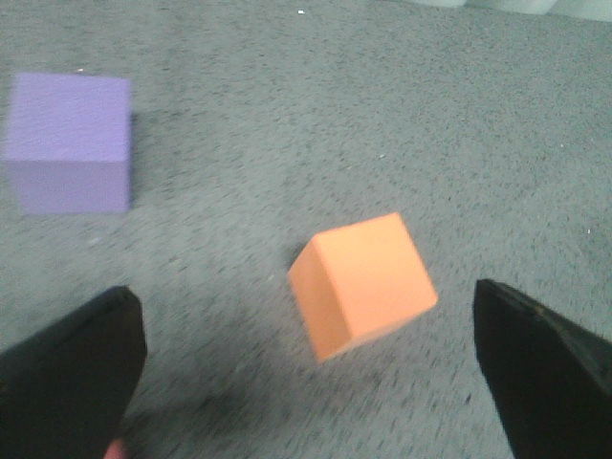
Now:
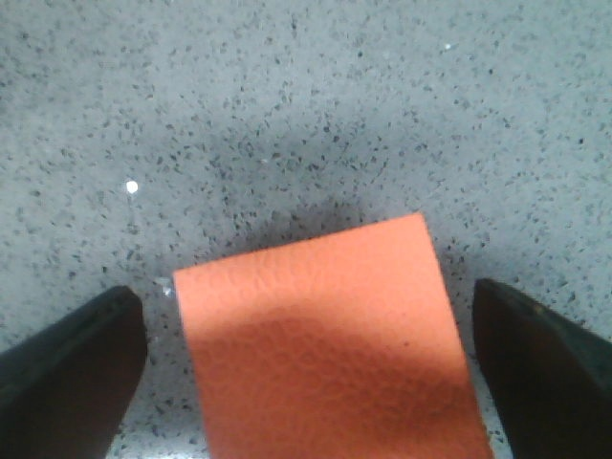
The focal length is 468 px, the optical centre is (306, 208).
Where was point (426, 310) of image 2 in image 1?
[400, 242]
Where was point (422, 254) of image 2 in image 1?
[394, 224]
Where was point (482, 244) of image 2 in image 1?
hidden
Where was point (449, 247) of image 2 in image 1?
hidden
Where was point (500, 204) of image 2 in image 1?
[413, 226]
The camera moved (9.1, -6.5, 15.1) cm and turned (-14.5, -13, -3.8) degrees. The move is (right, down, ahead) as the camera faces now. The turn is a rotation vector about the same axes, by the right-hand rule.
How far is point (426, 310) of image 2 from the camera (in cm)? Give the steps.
Same point in image 1: (400, 242)
Lens distortion: small
With the camera's turn undone = (400, 242) rotated by (14.5, 13, 3.8) degrees = (522, 131)
Shift in y = 131 − 310 = -179 px
Pixels from centre = 131 − 208 = -77 px
Depth = (focal length × move down − pixels from centre × move ahead) ÷ shift = (468 × (-6.5) − (-77) × 15.1) ÷ (-179) = (-3042 − (-1162.7)) ÷ (-179) = -1879.3 ÷ (-179) = 10.5 cm
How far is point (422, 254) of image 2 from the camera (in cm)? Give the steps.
Same point in image 1: (394, 224)
Lens distortion: small
With the camera's turn undone = (394, 224) rotated by (14.5, 13, 3.8) degrees = (518, 110)
Shift in y = 110 − 254 = -144 px
Pixels from centre = 110 − 208 = -98 px
Depth = (focal length × move down − pixels from centre × move ahead) ÷ shift = (468 × (-6.5) − (-98) × 15.1) ÷ (-144) = (-3042 − (-1479.8)) ÷ (-144) = -1562.2 ÷ (-144) = 10.8 cm
